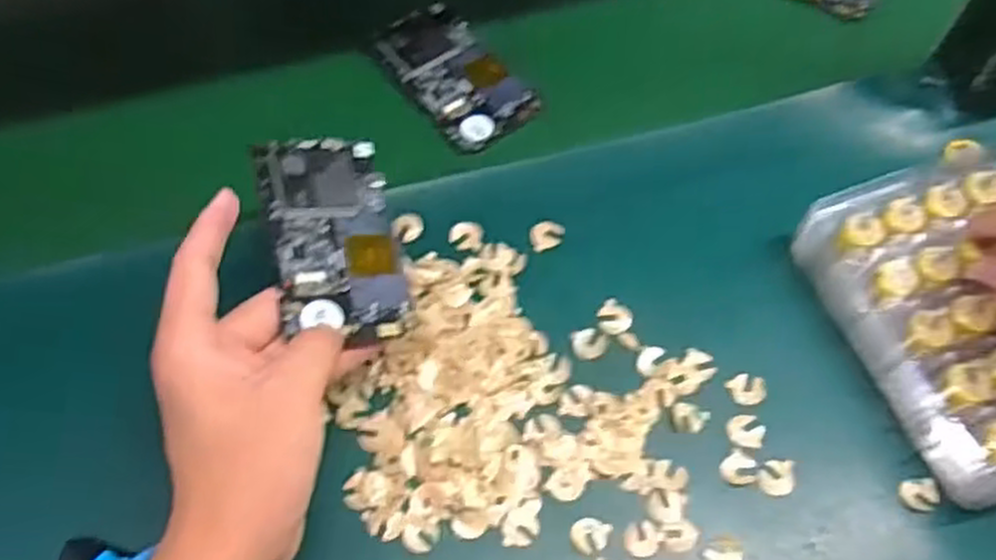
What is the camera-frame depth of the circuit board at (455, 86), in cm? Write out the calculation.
Edge pixels: (396, 21), (508, 134)
Physical span across the view ≈ 10.7 cm
Span in the image = sqrt((508 - 396)^2 + (134 - 21)^2) = 159 px
Focal length ≈ 790 px
Distance from the camera = focal length * physical span / span in the image = 790 * 10.7 / 159 = 53.2 cm
